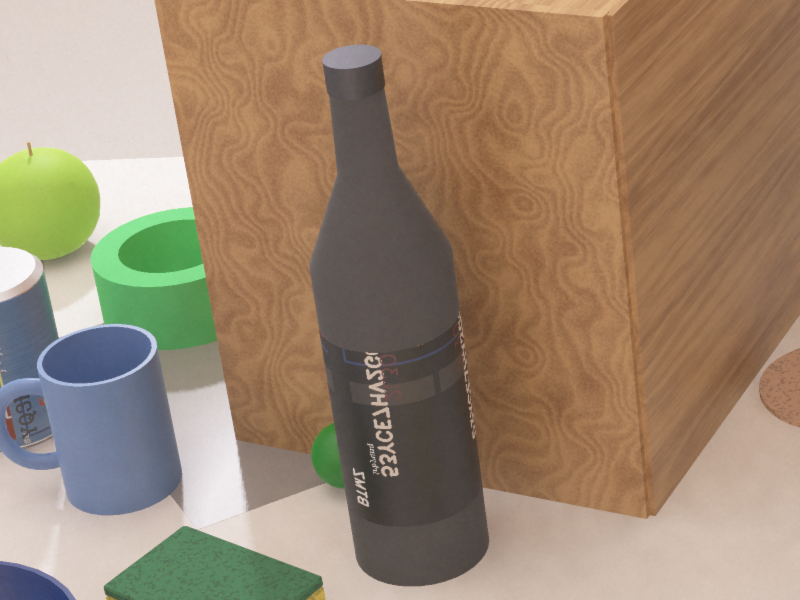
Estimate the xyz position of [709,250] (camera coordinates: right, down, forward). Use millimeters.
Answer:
(177, -28, 1358)

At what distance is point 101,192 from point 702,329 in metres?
0.600

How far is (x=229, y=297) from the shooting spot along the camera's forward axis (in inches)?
55.54

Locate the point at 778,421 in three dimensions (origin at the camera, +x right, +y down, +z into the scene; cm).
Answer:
(22.4, 7.2, 141.0)

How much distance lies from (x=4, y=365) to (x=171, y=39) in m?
0.249

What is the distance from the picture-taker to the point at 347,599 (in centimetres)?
130.8

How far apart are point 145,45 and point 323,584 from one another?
248.2cm

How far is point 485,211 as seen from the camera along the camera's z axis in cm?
128.8

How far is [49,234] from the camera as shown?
1673 mm

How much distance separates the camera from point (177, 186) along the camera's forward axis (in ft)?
5.889

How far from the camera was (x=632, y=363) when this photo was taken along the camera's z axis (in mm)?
1290

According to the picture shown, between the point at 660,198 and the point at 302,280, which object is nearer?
the point at 660,198

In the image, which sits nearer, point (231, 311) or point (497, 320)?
point (497, 320)

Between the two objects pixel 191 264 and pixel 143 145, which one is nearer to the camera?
pixel 191 264

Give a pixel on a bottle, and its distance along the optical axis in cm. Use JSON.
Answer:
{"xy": [393, 349], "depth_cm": 123.7}

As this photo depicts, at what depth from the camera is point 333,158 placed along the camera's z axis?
132.1 cm

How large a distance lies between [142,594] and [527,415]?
0.238 metres

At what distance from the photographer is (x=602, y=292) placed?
1276 mm
